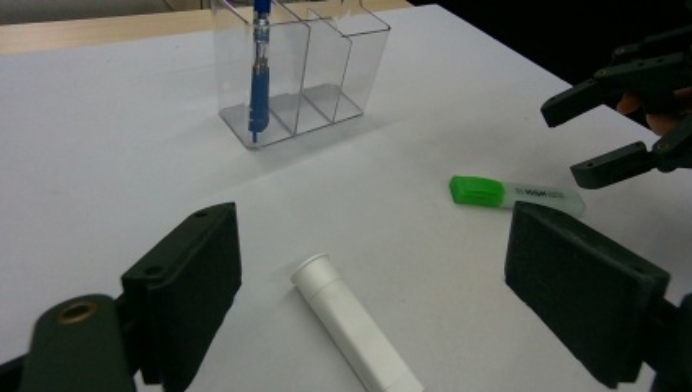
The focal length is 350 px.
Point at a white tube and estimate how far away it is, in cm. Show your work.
Location: (351, 325)
Endpoints: (337, 345), (372, 319)
Size in the image = √((372 − 337)² + (345 − 319)²) = 44 px
True size ≈ 2.3 cm
Distance = focal length × true size / size in the image = 350 × 2.3 / 44 = 18.3 cm
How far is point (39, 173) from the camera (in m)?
0.227
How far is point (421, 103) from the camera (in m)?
0.383
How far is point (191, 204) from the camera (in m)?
0.236
